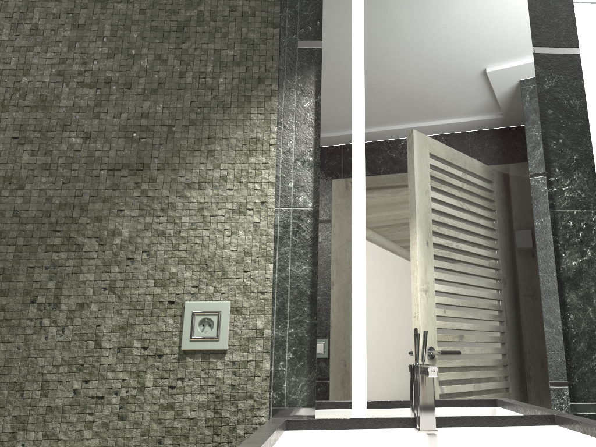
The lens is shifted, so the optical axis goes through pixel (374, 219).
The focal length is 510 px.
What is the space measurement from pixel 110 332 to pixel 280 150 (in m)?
0.69

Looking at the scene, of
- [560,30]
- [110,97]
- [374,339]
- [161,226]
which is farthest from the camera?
[560,30]

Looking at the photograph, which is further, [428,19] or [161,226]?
[428,19]

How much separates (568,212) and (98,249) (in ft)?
4.53

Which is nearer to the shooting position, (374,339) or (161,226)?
(374,339)

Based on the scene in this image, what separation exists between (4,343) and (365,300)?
967 millimetres

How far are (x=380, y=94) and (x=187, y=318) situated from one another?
0.86m

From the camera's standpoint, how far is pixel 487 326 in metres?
1.40

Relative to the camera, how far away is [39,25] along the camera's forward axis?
1.61 metres

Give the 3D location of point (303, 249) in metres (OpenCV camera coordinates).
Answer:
(-0.20, 0.09, 1.47)

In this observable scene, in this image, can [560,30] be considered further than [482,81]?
Yes

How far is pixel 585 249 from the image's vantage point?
1524mm

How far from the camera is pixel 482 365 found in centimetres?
137

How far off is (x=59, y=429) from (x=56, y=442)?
3 cm

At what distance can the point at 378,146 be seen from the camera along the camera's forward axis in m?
1.52

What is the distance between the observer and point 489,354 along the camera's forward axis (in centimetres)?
138

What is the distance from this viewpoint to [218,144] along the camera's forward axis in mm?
1538

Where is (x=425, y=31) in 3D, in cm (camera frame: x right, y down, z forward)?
(17, -60, 163)

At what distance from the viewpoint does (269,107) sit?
1.58m

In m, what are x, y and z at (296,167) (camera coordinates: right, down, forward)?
(-0.23, -0.16, 1.54)

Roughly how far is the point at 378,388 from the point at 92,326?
790mm

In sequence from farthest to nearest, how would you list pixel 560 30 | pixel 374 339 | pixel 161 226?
pixel 560 30 → pixel 161 226 → pixel 374 339

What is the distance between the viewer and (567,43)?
67.3 inches
